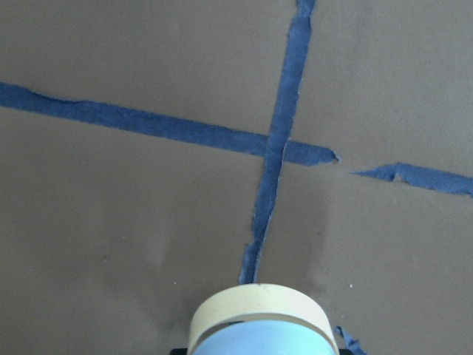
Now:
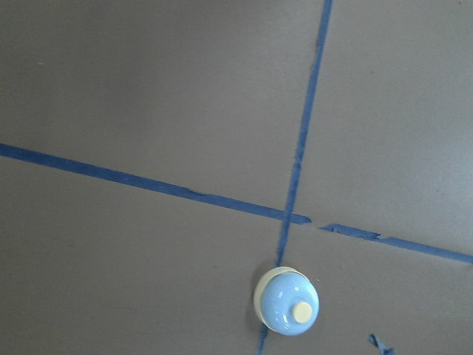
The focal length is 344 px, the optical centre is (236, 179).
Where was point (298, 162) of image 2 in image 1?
[306, 14]
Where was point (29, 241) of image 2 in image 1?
out of view
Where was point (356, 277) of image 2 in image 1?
[447, 280]
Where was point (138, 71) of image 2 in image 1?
out of view
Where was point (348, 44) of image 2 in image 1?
out of view
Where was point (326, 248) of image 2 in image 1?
[374, 219]
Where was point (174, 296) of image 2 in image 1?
[30, 312]
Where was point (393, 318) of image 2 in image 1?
out of view
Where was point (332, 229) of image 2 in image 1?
[390, 176]
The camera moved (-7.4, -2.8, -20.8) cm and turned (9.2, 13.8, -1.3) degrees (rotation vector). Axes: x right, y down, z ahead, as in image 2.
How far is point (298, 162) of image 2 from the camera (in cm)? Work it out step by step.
Match in image 1: (306, 14)
Lens distortion: small
Without the rotation = (306, 14) rotated by (-9.2, -13.8, 1.3) degrees = (223, 81)
Disparity in y = 81 - 162 = -81 px
Pixels from centre = 81 - 179 = -98 px
Depth = (focal length * move down - pixels from centre * move ahead) / disparity = (344 * (-2.8) - (-98) * (-20.8)) / (-81) = (-963.2 - 2038.4) / (-81) = -3001.6 / (-81) = 37.1 cm
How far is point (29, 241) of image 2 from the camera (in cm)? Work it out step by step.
Match in image 1: out of view, so can't triangulate
Depth: about 28.9 cm
